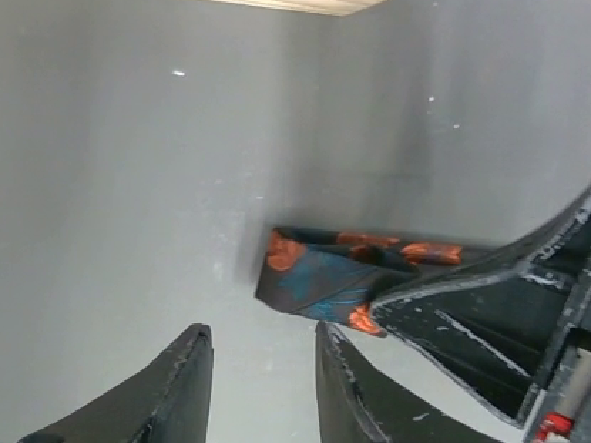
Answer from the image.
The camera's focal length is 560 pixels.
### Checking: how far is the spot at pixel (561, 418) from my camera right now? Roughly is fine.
19 cm

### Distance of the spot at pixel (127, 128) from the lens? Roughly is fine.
26 cm

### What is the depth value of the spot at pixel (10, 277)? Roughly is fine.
25 cm

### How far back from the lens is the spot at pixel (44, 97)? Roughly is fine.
24 cm

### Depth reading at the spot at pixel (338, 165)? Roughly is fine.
29 cm

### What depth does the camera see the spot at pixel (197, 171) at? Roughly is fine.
27 cm

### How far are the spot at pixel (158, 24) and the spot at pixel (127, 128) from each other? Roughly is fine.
5 cm

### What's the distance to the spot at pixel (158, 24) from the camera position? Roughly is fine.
25 cm

